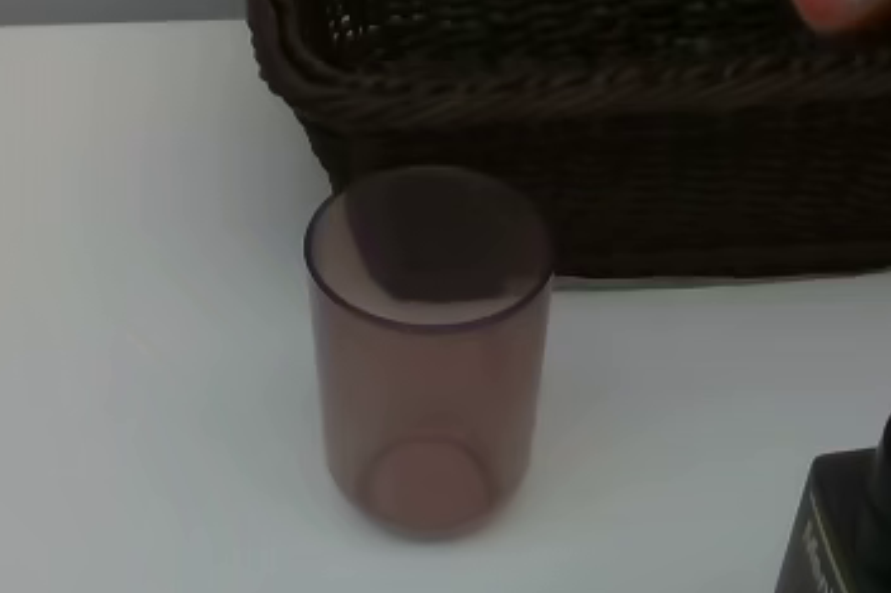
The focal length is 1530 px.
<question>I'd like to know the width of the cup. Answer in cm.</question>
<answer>6.3</answer>
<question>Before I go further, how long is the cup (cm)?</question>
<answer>11.0</answer>
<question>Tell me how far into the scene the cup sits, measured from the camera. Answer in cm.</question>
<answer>40.2</answer>
